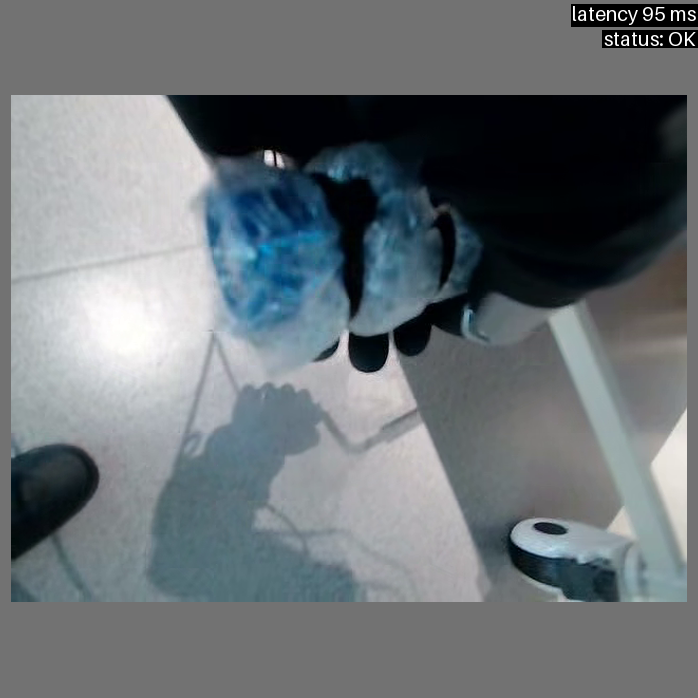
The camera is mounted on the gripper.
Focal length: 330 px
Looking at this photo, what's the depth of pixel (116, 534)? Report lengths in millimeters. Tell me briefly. 316 mm or so.
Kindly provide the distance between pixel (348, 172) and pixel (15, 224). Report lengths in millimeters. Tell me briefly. The distance is about 442 mm.
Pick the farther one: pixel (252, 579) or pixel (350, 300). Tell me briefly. The farther one is pixel (252, 579).
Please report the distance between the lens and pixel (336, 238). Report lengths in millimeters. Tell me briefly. 74 mm.
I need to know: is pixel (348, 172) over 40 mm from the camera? Yes.
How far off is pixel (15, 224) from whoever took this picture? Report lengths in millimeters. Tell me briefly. The depth is 334 mm.
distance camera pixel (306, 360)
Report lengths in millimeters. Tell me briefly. Somewhere near 90 mm.
